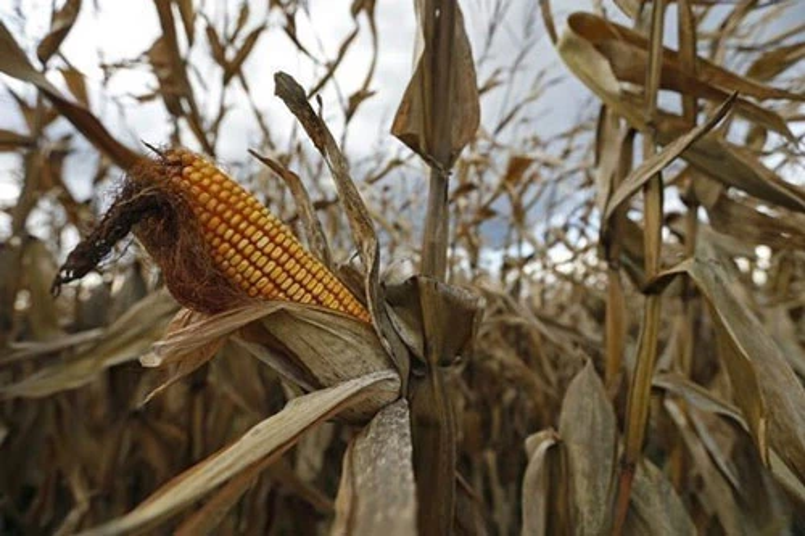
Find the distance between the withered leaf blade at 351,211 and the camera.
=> roughly 73.1 centimeters
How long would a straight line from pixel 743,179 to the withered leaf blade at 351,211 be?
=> roughly 33.5 centimeters
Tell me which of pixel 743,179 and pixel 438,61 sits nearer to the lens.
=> pixel 438,61
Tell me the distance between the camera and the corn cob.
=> roughly 70.3 centimeters
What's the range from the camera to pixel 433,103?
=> roughly 78.6 centimeters
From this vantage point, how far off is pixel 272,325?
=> roughly 70.6 centimeters
